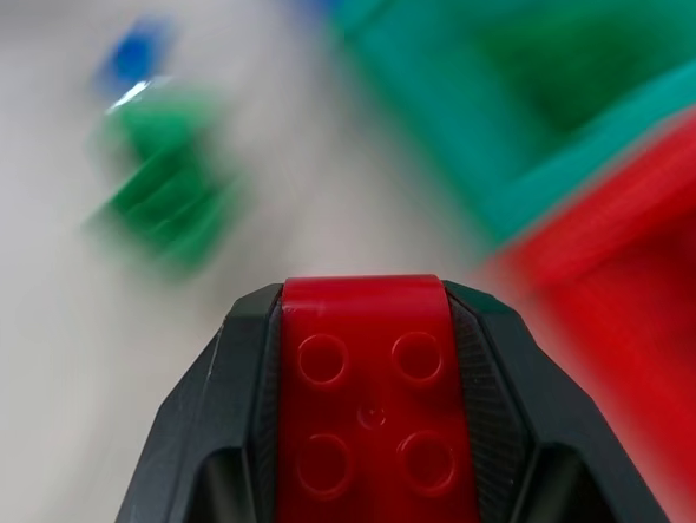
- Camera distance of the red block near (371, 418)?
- 78 mm
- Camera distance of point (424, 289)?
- 91 mm
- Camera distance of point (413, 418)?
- 78 mm
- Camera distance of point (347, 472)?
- 74 mm
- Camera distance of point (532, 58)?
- 210 mm
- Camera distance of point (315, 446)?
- 76 mm
